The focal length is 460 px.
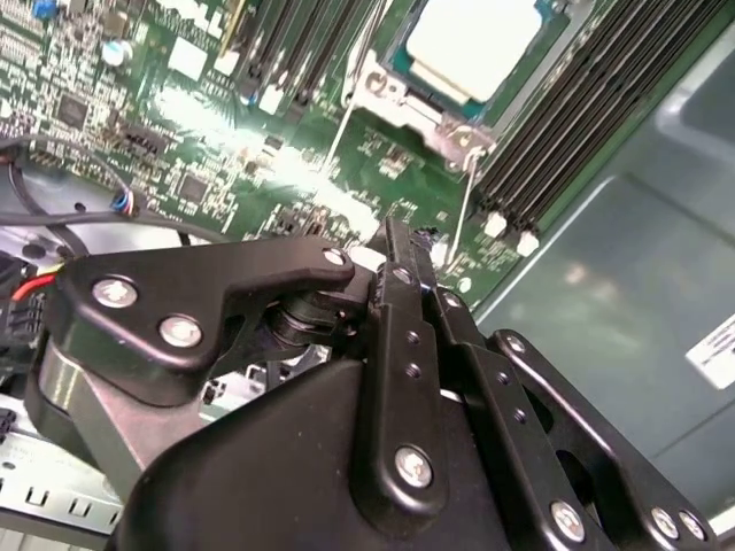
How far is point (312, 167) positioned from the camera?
0.21 m

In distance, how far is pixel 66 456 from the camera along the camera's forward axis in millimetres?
193

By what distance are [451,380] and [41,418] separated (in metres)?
0.08

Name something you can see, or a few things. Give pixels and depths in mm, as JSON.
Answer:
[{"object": "cover", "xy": [396, 102], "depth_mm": 193}, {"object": "grey case wall", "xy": [643, 288], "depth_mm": 170}, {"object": "cpu", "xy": [473, 39], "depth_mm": 179}]

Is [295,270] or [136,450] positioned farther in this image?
[295,270]

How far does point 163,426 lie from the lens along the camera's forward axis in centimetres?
6.5

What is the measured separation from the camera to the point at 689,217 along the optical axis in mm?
166

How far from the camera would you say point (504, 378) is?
0.10 m

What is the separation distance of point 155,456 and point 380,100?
0.548 feet

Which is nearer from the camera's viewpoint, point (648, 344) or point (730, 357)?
point (730, 357)

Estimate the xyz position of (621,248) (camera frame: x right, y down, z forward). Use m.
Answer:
(0.107, -0.010, 0.188)

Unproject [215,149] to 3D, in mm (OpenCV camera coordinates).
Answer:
(-69, -57, 208)

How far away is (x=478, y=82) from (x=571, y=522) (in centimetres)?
16.8

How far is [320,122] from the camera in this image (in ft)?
0.67

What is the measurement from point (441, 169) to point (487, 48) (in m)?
0.06

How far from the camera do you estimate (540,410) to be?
0.11m

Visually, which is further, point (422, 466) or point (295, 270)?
point (295, 270)

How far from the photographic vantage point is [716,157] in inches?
6.58
